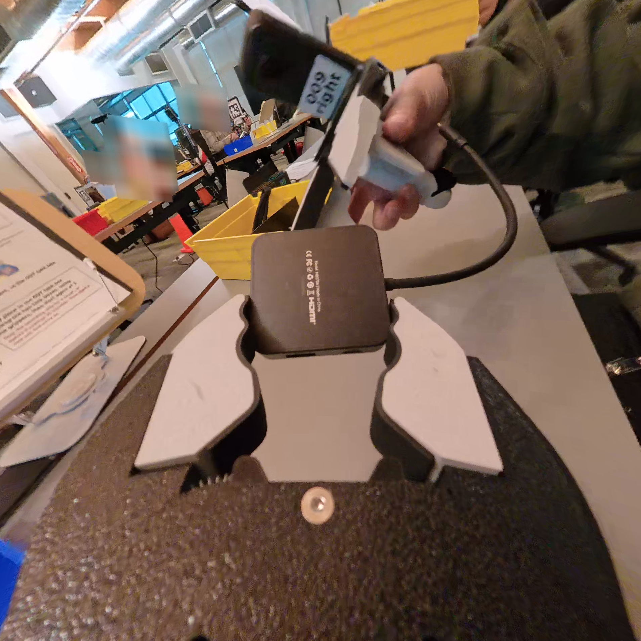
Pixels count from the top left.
The distance between the camera and the spot at (382, 140) comes out to 159 millimeters.
From where the picture was taken, the spot at (255, 84) is about 214 millimeters away.
Out of the spot at (434, 368) and the spot at (198, 531), closest to the camera is the spot at (198, 531).
Along the camera's viewing axis, the spot at (404, 358) is 88 millimeters out.
Of the spot at (339, 596) and the spot at (632, 462), the one in front from the camera's view is the spot at (339, 596).
The direct distance between the spot at (382, 140) and the spot at (404, 358) works out to 138 millimeters.
